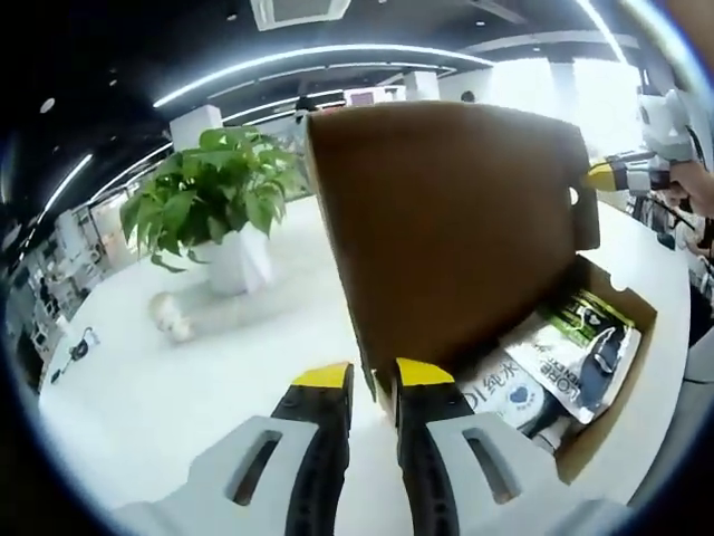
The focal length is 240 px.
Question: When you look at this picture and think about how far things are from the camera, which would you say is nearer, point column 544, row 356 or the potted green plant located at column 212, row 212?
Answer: point column 544, row 356

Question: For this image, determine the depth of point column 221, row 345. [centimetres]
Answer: about 30.4 centimetres

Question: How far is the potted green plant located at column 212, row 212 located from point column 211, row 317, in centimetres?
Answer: about 19.6 centimetres

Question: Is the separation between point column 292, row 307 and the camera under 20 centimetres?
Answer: no

